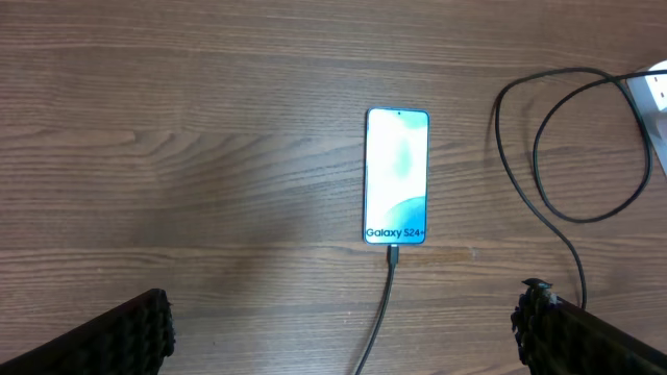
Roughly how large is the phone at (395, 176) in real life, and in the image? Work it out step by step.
Real size ~ 15.6 cm
Edges: (394, 243), (398, 108)
Apparent size = sqrt((398 - 394)**2 + (243 - 108)**2) = 135 px
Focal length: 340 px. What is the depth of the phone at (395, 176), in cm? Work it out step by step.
Distance from the camera = focal length * real size / apparent size = 340 * 15.6 / 135 = 39.3 cm
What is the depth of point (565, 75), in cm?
44.1
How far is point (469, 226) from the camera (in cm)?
42.1
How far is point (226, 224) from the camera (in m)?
0.37
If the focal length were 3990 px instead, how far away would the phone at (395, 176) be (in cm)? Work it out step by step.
Distance from the camera = focal length * real size / apparent size = 3990 * 15.6 / 135 = 461.1 cm
